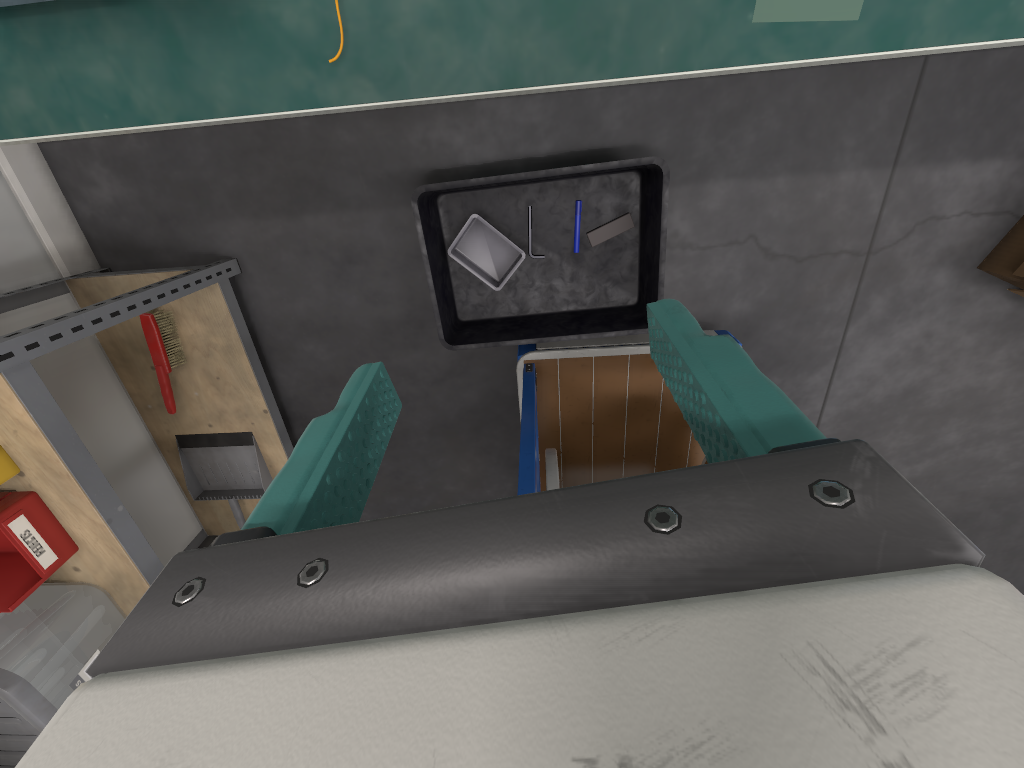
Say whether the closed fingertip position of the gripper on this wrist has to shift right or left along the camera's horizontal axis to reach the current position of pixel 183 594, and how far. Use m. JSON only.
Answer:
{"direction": "left", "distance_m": 0.051}

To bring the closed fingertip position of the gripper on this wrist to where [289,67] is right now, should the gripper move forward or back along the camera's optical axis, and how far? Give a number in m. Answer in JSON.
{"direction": "forward", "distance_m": 0.169}

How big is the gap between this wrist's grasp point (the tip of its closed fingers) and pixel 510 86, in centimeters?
26.9

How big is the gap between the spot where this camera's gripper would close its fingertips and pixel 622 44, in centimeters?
28.6

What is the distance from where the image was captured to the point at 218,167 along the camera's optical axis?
1047mm

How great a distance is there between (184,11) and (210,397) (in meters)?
1.159

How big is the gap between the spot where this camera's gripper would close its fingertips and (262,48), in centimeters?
33.9

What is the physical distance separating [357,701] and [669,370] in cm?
10.6

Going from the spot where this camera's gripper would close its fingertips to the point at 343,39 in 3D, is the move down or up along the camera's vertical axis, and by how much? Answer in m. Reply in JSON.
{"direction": "up", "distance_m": 0.237}

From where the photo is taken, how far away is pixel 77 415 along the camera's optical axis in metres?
1.113

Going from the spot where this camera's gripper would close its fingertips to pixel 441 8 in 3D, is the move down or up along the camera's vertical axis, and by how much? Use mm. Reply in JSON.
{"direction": "up", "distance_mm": 250}

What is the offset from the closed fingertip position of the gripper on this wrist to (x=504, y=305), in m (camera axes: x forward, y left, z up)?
(1.020, 0.021, 0.202)

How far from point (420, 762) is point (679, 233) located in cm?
118.3

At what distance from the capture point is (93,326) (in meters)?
0.771

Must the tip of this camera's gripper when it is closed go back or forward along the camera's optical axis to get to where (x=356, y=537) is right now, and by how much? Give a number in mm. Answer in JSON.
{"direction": "back", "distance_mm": 85}

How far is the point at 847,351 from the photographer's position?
1.194m

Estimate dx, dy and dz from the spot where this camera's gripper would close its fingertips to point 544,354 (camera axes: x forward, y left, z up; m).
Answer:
(0.923, -0.079, 0.064)

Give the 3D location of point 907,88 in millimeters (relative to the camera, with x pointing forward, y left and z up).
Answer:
(916, -830, 620)

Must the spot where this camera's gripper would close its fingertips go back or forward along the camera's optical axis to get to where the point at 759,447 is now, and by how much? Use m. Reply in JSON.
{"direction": "back", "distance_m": 0.072}

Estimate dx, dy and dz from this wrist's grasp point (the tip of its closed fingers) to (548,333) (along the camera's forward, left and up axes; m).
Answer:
(0.927, -0.089, 0.116)
